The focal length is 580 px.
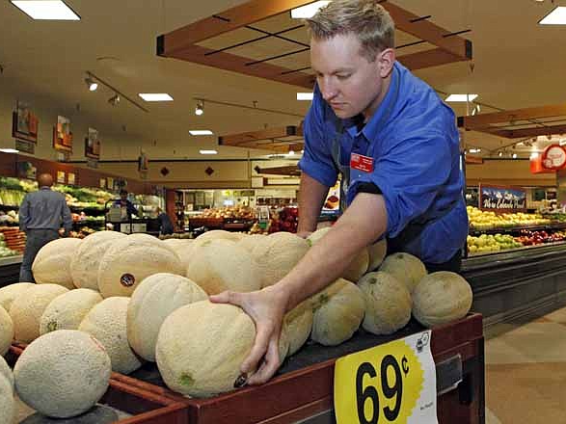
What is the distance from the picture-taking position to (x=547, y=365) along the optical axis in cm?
423

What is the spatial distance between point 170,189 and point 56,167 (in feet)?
36.6

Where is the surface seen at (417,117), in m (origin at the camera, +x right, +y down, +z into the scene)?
(0.34, -0.24, 1.45)

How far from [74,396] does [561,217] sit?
10.2 meters

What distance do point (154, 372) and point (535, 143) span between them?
1841 centimetres

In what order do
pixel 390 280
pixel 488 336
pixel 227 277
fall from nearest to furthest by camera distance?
1. pixel 227 277
2. pixel 390 280
3. pixel 488 336

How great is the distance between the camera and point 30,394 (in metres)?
0.89

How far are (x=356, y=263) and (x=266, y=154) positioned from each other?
20.9 m

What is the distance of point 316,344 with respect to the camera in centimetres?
133

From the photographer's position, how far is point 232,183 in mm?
22737

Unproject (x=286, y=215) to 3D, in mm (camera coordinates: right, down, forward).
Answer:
(46, 40, 6848)

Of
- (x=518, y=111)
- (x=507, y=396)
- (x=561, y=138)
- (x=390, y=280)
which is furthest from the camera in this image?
(x=561, y=138)

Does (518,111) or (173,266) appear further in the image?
(518,111)

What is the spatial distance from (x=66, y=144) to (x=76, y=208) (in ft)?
5.79

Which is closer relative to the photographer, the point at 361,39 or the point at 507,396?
the point at 361,39

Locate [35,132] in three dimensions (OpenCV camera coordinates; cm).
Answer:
(-441, -142, 1043)

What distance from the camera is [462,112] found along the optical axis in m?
13.4

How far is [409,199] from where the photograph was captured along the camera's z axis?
1.32 metres

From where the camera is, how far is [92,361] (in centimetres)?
91

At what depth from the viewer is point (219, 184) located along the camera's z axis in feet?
74.9

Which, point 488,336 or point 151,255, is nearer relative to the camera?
point 151,255

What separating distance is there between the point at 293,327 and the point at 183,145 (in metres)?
17.9

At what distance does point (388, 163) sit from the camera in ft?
4.47
